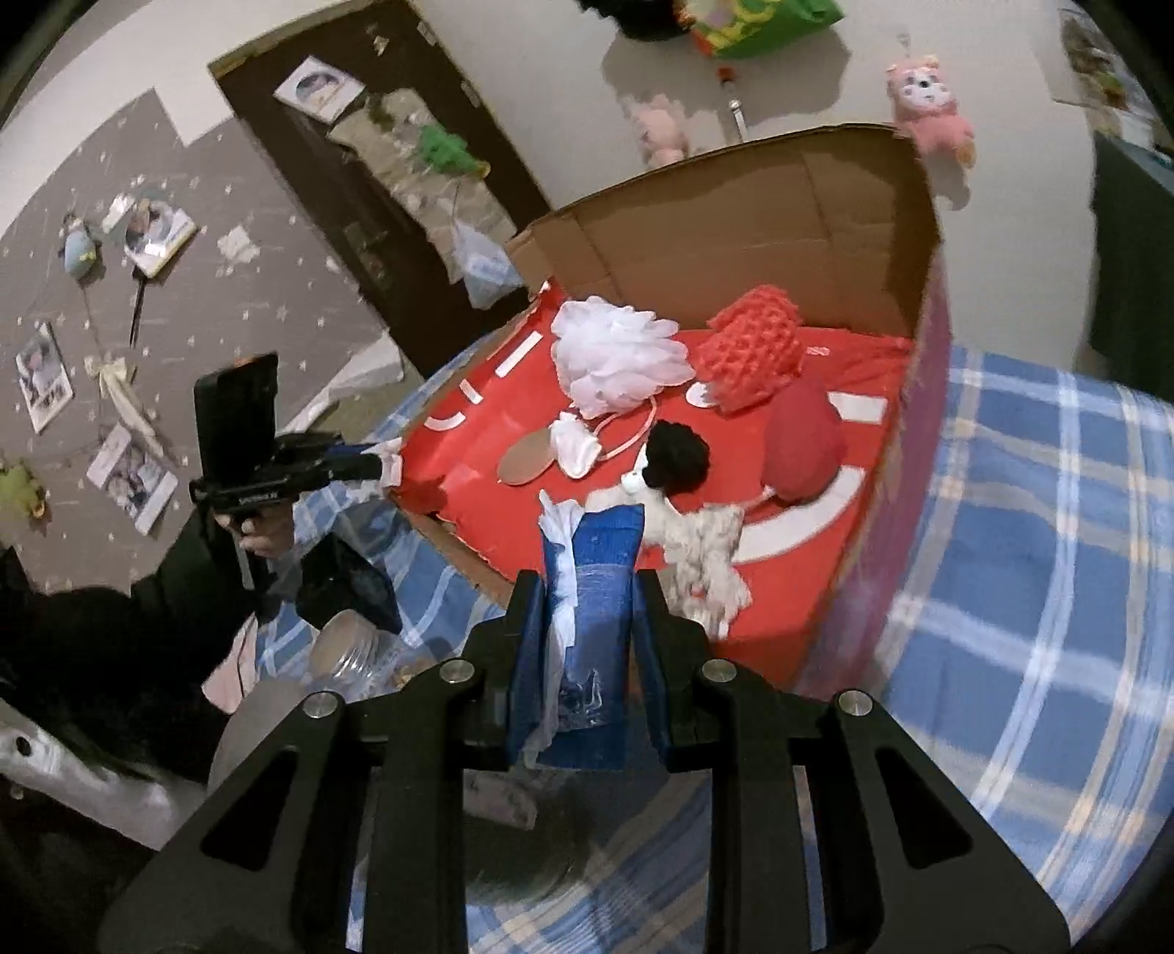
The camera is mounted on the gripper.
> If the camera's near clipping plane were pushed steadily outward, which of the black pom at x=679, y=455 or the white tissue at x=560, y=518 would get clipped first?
the white tissue
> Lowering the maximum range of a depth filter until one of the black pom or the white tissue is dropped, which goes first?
the black pom
